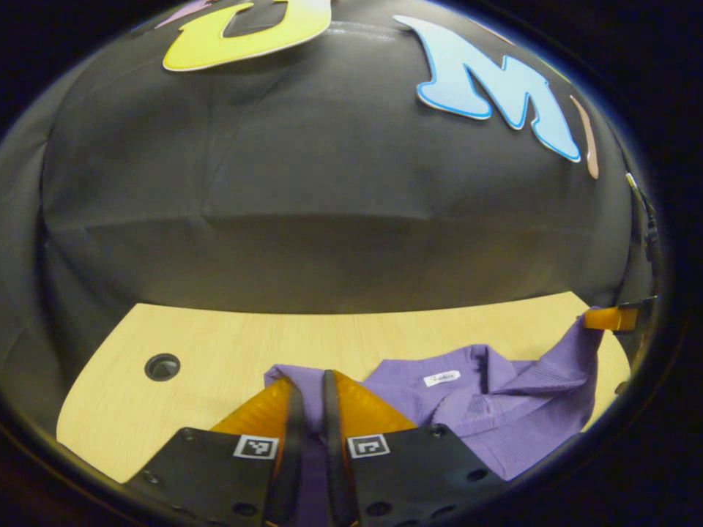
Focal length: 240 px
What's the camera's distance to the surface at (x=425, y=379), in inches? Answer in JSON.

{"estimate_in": 10}

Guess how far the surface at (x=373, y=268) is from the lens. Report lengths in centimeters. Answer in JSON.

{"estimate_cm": 36}

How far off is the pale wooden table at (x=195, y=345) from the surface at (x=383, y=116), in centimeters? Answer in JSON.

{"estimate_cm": 44}

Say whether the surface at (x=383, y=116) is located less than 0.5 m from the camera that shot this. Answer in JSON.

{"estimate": true}

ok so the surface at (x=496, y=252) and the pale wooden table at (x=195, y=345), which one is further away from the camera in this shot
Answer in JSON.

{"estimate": "surface at (x=496, y=252)"}

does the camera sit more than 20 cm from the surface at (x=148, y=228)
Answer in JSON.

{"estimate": true}

